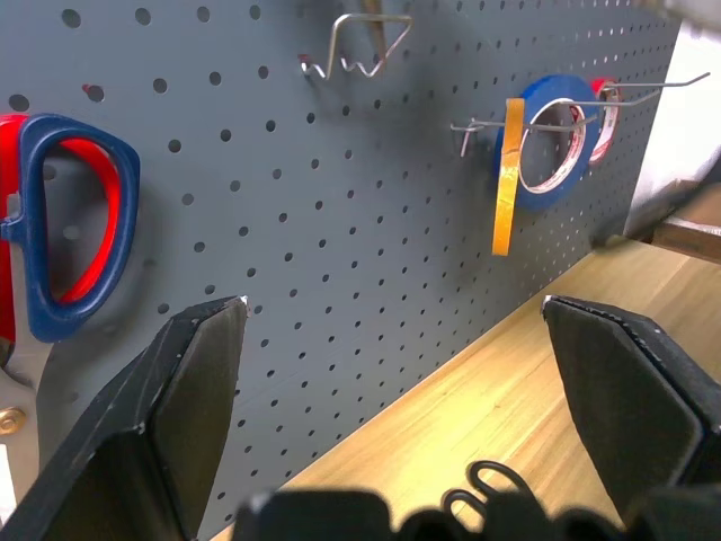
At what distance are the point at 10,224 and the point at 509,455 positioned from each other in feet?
1.10

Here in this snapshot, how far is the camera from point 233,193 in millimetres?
216

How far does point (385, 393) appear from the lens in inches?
14.71

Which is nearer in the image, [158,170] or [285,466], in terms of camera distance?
[158,170]

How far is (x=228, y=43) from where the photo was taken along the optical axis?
0.618 ft

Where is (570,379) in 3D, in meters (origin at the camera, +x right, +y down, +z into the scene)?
(0.046, 0.023, 0.096)

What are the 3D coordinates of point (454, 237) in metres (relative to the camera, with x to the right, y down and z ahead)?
(0.077, -0.033, 0.360)

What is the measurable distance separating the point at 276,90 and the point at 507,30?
0.20m

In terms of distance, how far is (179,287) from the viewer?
0.21m

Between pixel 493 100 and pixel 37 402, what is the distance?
0.34m

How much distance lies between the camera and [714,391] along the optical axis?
6.5cm

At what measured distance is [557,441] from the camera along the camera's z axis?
34.4 cm

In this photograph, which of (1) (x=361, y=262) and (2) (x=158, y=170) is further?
(1) (x=361, y=262)

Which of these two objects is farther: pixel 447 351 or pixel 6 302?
pixel 447 351

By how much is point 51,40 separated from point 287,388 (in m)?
0.22

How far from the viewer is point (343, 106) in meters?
0.24

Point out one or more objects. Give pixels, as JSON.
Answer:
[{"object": "yellow tape", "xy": [508, 174]}]

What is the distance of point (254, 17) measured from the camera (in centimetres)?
19.1
